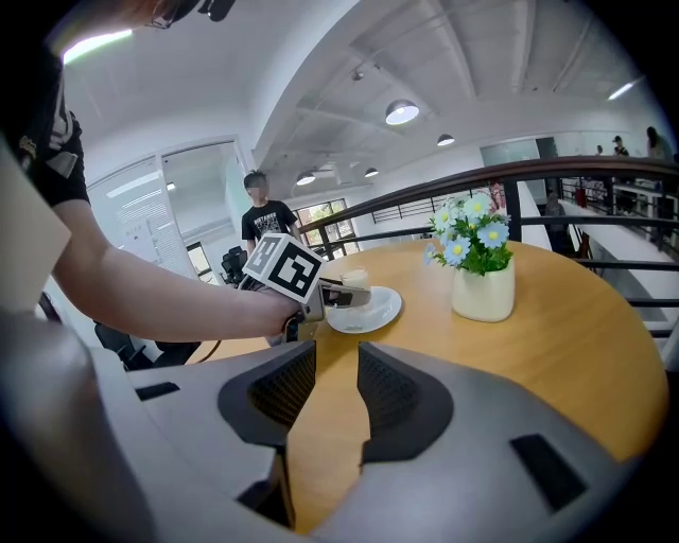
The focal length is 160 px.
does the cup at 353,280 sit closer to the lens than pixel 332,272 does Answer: Yes.
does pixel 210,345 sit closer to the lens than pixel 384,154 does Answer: Yes.
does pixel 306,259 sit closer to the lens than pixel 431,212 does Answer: Yes.
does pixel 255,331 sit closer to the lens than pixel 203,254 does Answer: Yes.
